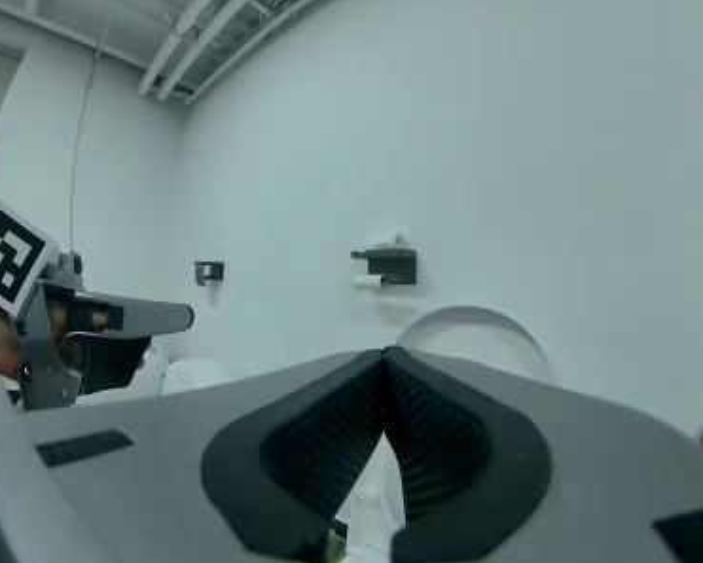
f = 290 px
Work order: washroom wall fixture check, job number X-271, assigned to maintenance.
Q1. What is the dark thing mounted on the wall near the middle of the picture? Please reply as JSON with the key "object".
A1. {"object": "toilet paper holder"}

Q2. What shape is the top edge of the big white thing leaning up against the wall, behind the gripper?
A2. Its top edge is a smooth, rounded arch.

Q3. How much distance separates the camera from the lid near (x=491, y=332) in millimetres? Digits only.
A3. 502

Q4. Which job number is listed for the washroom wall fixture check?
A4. The job number listed is X-271.

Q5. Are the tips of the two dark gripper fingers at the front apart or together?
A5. The tips are together, so the gripper looks closed at its far end.

